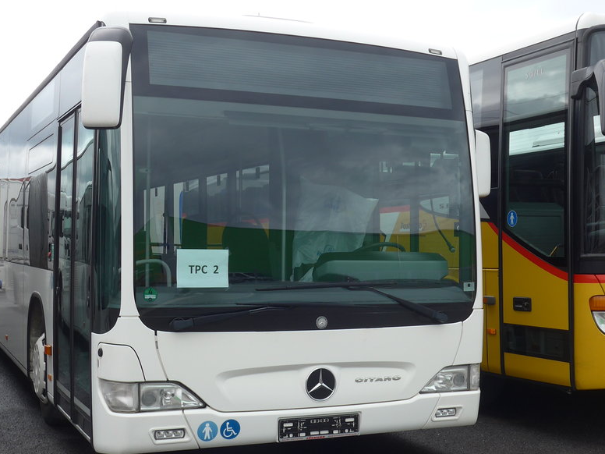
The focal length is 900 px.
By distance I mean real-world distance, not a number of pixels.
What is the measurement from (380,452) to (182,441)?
79.2 inches

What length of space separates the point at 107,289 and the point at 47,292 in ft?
6.63

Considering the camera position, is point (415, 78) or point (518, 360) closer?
point (415, 78)

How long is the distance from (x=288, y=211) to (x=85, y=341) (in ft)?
4.73

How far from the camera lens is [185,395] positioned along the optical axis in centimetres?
487

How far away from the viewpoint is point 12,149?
8.96m

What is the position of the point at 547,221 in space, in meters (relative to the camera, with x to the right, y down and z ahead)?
(1.82, -0.04, 6.64)

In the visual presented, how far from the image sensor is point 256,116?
5147 mm

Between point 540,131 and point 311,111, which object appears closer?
point 311,111

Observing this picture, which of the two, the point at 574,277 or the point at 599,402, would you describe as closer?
the point at 574,277

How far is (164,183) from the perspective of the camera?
483 centimetres

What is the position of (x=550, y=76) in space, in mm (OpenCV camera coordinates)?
(1871, -1134, 6778)

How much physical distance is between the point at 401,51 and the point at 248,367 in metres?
2.21

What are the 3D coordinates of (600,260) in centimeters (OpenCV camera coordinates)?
(209, 23, 627)

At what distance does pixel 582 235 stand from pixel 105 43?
358 cm

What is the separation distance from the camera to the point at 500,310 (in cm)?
719

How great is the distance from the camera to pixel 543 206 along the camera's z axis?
22.0 feet

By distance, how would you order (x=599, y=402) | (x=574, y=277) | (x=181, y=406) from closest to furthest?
(x=181, y=406) < (x=574, y=277) < (x=599, y=402)

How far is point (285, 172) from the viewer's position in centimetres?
514

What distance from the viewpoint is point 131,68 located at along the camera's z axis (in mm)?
4933

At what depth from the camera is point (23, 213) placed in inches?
314

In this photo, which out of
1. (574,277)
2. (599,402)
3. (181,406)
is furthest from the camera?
(599,402)

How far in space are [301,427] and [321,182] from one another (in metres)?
1.41
